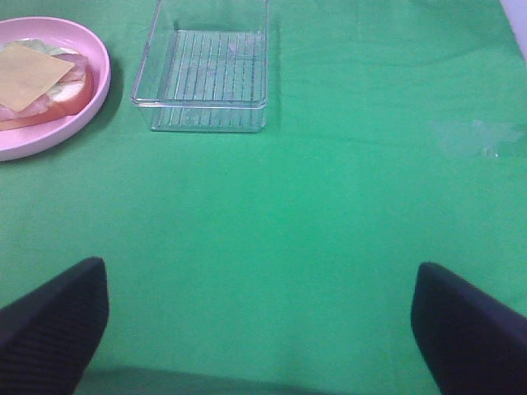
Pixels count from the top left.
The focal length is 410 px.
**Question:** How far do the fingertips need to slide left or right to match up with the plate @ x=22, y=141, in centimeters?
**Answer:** left 23.4 cm

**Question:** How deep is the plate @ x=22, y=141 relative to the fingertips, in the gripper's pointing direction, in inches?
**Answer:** 12.0 in

